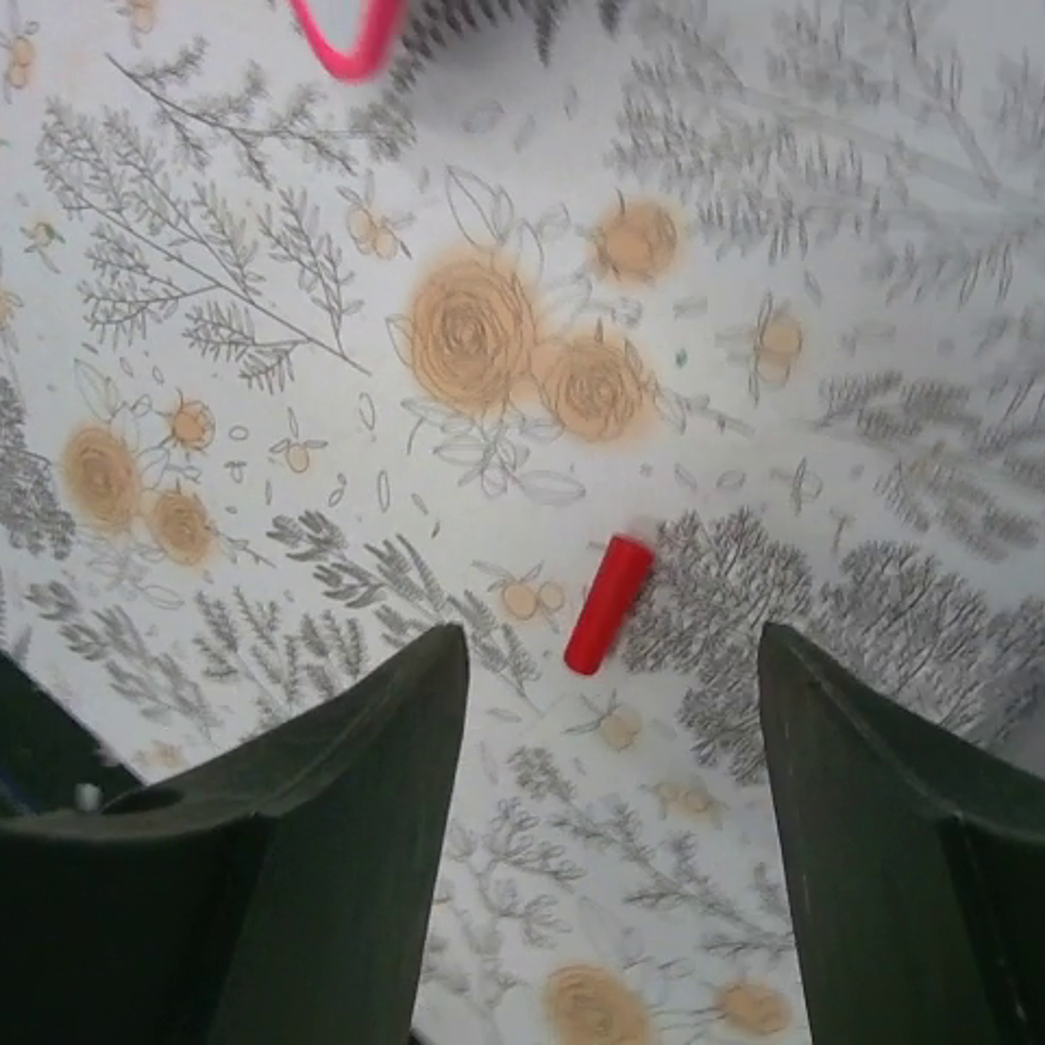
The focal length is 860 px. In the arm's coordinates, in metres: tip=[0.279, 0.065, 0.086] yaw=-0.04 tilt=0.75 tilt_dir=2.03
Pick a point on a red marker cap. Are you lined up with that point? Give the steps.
Red marker cap: at (628, 560)
Going straight down, the gripper lands at: (747, 539)
Offset right in the image ≈ -0.028 m
Offset up in the image ≈ -0.005 m
Image right, in the arm's axes = (cos(yaw), sin(yaw)) = (cos(-0.04), sin(-0.04)) = (0.999, -0.040)
Image up, in the arm's axes = (-sin(yaw), cos(yaw)) = (0.040, 0.999)
Move = offset right × image right + offset up × image up = -0.028 × (0.999, -0.040) + (-0.005) × (0.040, 0.999) = (-0.028, -0.004) m
Target = tip + move = (0.279, 0.065) + (-0.028, -0.004) = (0.251, 0.061) m
Distance to move = √((-0.028)² + (-0.004)²) = 0.028 m
Lined up (within 0.02 m)? 0.028 ≥ 0.02, so no
